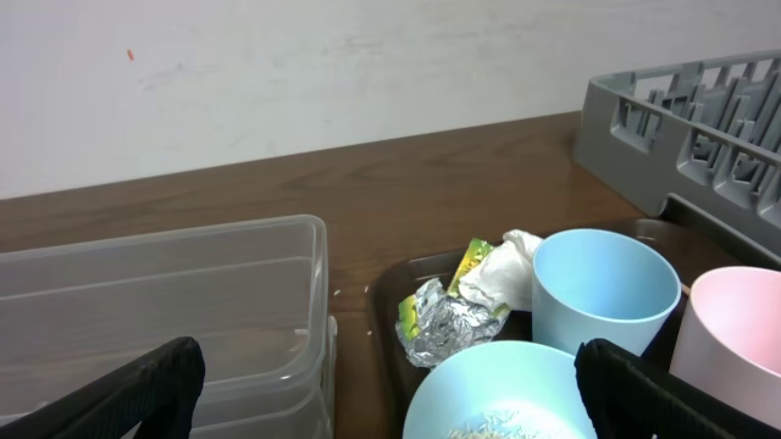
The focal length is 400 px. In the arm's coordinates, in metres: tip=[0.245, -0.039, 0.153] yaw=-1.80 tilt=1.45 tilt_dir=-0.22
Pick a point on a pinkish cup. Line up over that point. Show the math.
Pinkish cup: pixel (727, 346)
Spot straight below the gripper: below the image
Gap right in the image ≈ 0.144 m
Gap up in the image ≈ 0.054 m
Image right, in the arm's axes = (cos(yaw), sin(yaw)) = (cos(-1.80), sin(-1.80)) = (-0.227, -0.974)
Image up, in the arm's axes = (-sin(yaw), cos(yaw)) = (0.974, -0.227)
Move = gap right × image right + gap up × image up = 0.144 × (-0.227, -0.974) + 0.054 × (0.974, -0.227) = (0.020, -0.153) m
Target = tip + move = (0.245, -0.039) + (0.020, -0.153) = (0.265, -0.192) m
Length of the move = √(0.020² + (-0.153)²) = 0.154 m
Lined up before moving (within 0.02 m)? 0.154 ≥ 0.02, so no
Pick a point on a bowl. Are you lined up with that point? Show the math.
Bowl: pixel (500, 388)
Spot straight below the gripper: below the image
Gap right in the image ≈ 0.054 m
Gap up in the image ≈ 0.074 m
Image right, in the arm's axes = (cos(yaw), sin(yaw)) = (cos(-1.80), sin(-1.80)) = (-0.227, -0.974)
Image up, in the arm's axes = (-sin(yaw), cos(yaw)) = (0.974, -0.227)
Move = gap right × image right + gap up × image up = 0.054 × (-0.227, -0.974) + 0.074 × (0.974, -0.227) = (0.060, -0.069) m
Target = tip + move = (0.245, -0.039) + (0.060, -0.069) = (0.305, -0.108) m
Length of the move = √(0.060² + (-0.069)²) = 0.091 m
Lined up (within 0.02 m)? 0.091 ≥ 0.02, so no
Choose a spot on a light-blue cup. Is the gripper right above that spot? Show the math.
Light-blue cup: pixel (605, 293)
Spot straight below the gripper: below the image
Gap right in the image ≈ 0.131 m
Gap up in the image ≈ 0.126 m
Image right, in the arm's axes = (cos(yaw), sin(yaw)) = (cos(-1.80), sin(-1.80)) = (-0.227, -0.974)
Image up, in the arm's axes = (-sin(yaw), cos(yaw)) = (0.974, -0.227)
Move = gap right × image right + gap up × image up = 0.131 × (-0.227, -0.974) + 0.126 × (0.974, -0.227) = (0.093, -0.156) m
Target = tip + move = (0.245, -0.039) + (0.093, -0.156) = (0.338, -0.195) m
Length of the move = √(0.093² + (-0.156)²) = 0.182 m
Lined up (within 0.02 m)? 0.182 ≥ 0.02, so no
